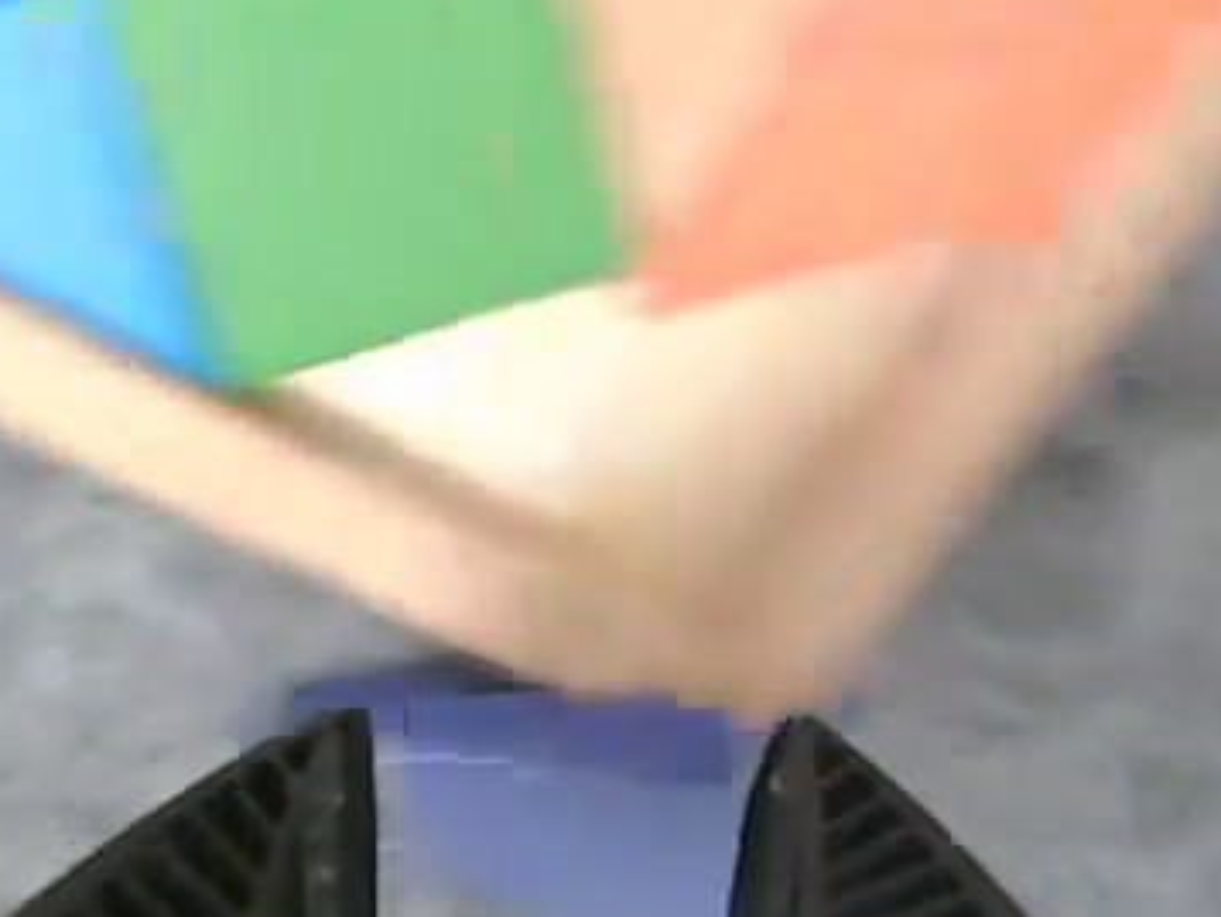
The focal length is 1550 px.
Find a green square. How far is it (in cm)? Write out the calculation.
Location: (347, 53)
Endpoints: (158, 170), (567, 44)
Size in pixels = √((567 - 158)² + (170 - 44)²) = 428 px
Actual size ≈ 3.6 cm
Depth = focal length × actual size / size in pixels = 1550 × 3.6 / 428 = 13.0 cm
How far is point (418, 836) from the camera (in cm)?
16.3
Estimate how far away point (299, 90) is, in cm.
13.1
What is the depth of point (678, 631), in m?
0.154
